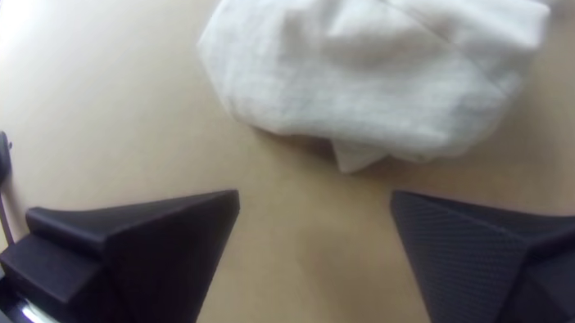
How long would a straight line from pixel x=325, y=266 to pixel x=436, y=293 be? I need it in inches. Round it. 3
What distance separates pixel x=348, y=7 from the camera? I need it in inches. Round it. 3
What distance is there between pixel x=386, y=60 and pixel x=448, y=14? I need it in inches. Round it. 1
Estimate the camera's range to pixel x=436, y=293. I need it in inches. Round it. 3
